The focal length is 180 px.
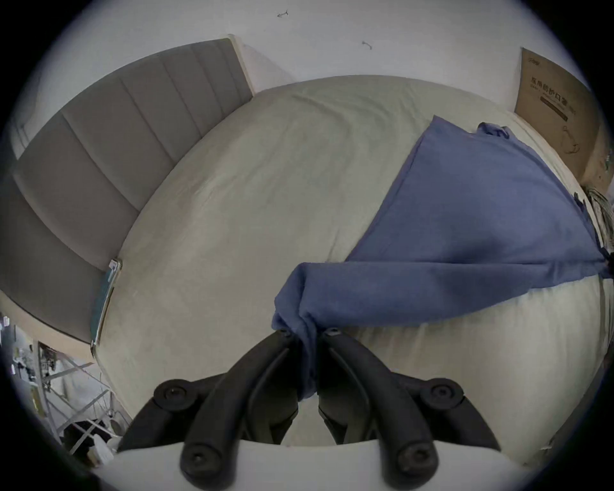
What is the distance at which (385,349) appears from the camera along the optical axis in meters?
0.103

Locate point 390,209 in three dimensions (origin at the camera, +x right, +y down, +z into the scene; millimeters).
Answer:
(77, -34, 155)

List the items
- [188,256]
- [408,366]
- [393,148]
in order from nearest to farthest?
[408,366] → [188,256] → [393,148]

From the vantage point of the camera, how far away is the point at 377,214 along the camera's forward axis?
15.6 cm

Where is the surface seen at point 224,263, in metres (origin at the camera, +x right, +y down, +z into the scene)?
(-0.080, 0.017, 0.164)

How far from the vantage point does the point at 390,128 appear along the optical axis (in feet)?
0.765

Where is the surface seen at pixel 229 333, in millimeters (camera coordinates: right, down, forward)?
(-63, 70, 128)

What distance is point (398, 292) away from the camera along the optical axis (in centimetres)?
10.7

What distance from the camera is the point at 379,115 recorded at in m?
0.267

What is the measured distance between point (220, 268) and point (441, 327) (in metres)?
0.195

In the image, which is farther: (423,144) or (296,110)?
(296,110)

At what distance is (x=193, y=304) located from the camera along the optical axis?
0.484 ft

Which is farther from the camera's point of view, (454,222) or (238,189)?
(238,189)

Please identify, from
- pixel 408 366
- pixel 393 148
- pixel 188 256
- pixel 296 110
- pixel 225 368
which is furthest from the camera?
pixel 296 110

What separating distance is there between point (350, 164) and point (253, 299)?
180 millimetres

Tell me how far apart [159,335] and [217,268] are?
0.338 feet

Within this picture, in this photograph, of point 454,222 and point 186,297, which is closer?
point 454,222

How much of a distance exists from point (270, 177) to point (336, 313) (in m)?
0.182

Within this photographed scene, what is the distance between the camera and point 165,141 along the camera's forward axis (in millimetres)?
324

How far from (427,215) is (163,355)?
289 millimetres

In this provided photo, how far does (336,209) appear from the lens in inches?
6.66

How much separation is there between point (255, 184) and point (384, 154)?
169mm

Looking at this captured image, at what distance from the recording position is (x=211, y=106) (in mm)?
445
